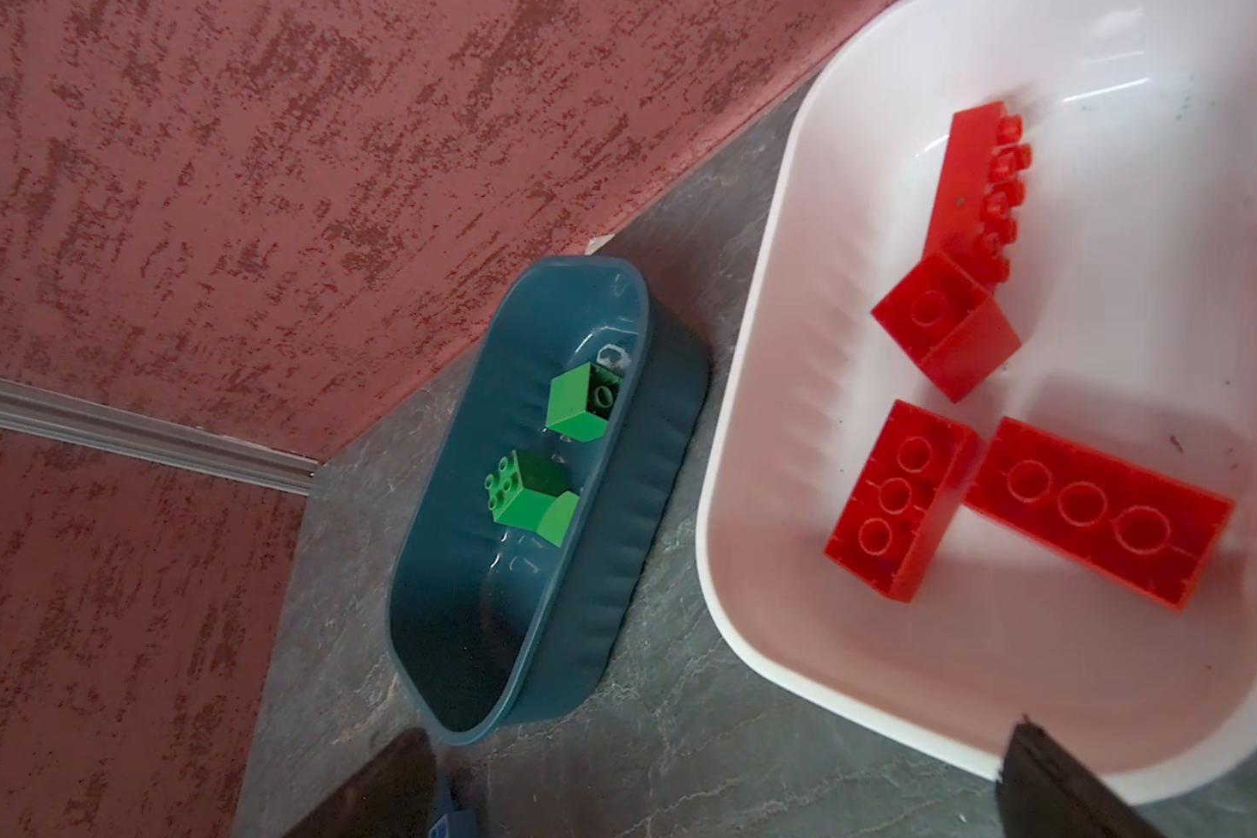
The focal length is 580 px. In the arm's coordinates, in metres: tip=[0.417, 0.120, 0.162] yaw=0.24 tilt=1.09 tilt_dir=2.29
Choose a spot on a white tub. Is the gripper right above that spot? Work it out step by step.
White tub: pixel (1169, 50)
Where the gripper would land: (911, 750)
Error right in the picture: about 0.109 m
Error up in the picture: about 0.206 m
Picture right, in the arm's axes = (cos(yaw), sin(yaw)) = (cos(0.24), sin(0.24)) = (0.971, 0.238)
Picture up, in the arm's axes = (-sin(yaw), cos(yaw)) = (-0.238, 0.971)
Move = error right * picture right + error up * picture up = 0.109 * (0.971, 0.238) + 0.206 * (-0.238, 0.971) = (0.057, 0.226) m
New position = tip + move = (0.417, 0.120) + (0.057, 0.226) = (0.474, 0.346) m
Length of the move = sqrt(0.057^2 + 0.226^2) = 0.233 m
Lined up (within 0.02 m)? 0.233 >= 0.02, so no
